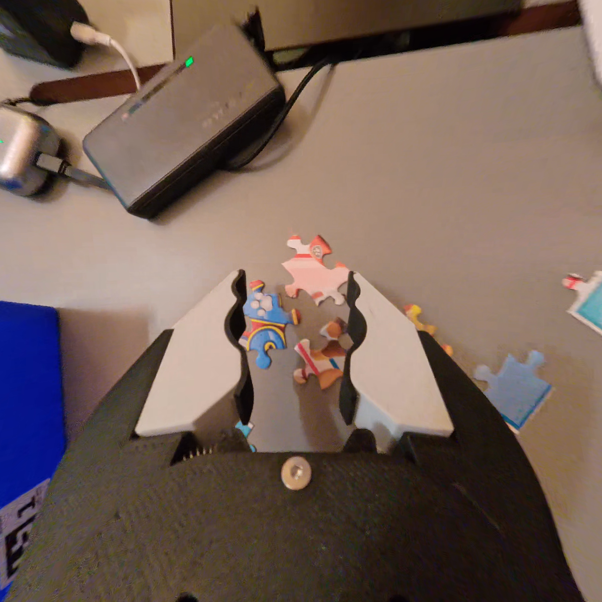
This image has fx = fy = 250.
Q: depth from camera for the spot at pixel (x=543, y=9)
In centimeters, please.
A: The spot at pixel (x=543, y=9) sits about 18 cm away.
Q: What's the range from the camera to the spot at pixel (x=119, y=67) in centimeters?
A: 20 cm or so.
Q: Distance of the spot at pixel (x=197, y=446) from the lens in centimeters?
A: The spot at pixel (x=197, y=446) sits about 6 cm away.
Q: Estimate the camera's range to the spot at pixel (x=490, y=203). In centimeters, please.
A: 17 cm, roughly.
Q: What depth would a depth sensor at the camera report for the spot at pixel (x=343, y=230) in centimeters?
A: 18 cm or so.
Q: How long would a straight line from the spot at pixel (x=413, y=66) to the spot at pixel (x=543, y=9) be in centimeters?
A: Around 10 cm, point to point.
